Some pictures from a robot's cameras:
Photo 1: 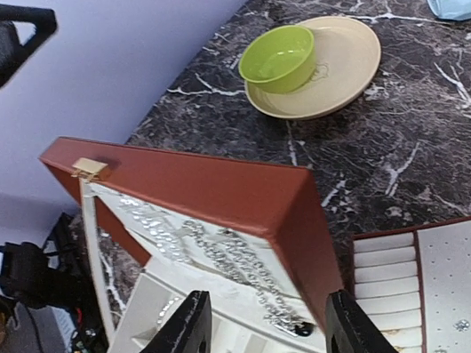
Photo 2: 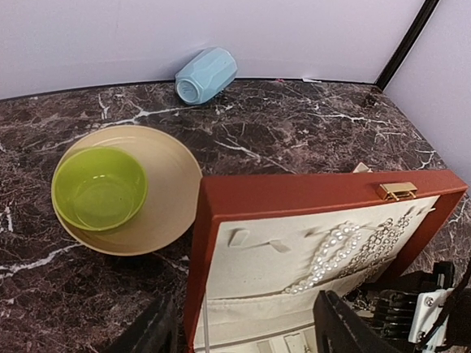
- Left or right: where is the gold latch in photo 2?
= right
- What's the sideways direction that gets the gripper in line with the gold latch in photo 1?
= left
